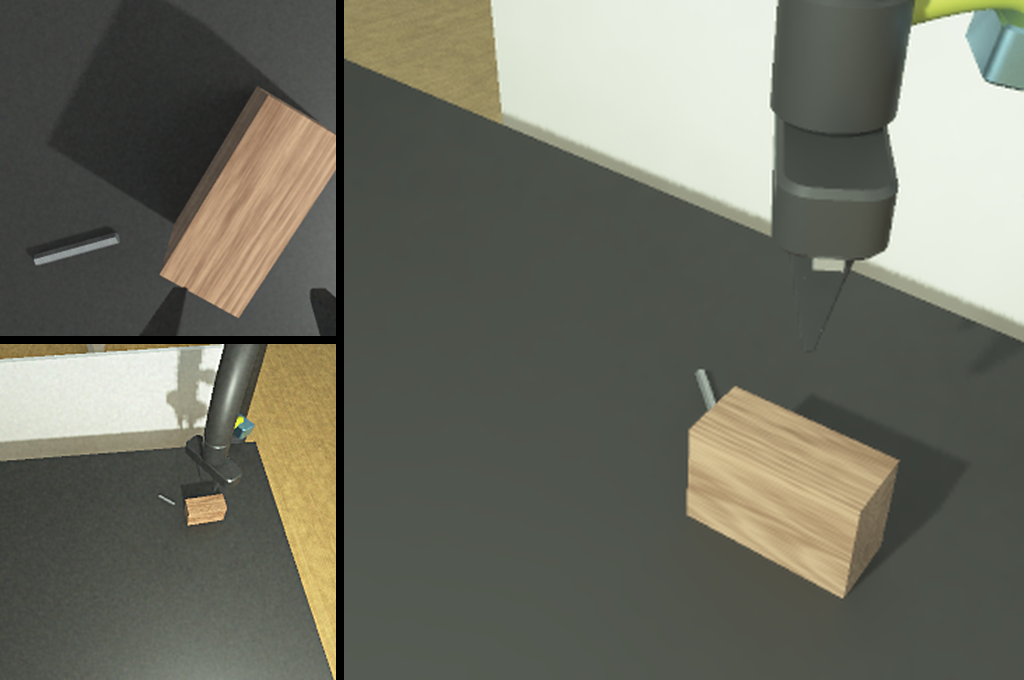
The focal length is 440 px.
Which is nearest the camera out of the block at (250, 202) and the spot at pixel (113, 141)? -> The block at (250, 202)
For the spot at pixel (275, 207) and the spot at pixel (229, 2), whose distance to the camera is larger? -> The spot at pixel (229, 2)
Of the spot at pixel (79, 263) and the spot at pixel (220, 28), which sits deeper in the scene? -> The spot at pixel (79, 263)
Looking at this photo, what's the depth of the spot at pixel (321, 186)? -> Approx. 0.200 metres
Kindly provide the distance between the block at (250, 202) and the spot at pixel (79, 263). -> Approx. 0.140 metres
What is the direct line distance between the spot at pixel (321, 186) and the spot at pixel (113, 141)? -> Approx. 0.131 metres
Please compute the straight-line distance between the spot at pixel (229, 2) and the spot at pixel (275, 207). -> Approx. 0.122 metres
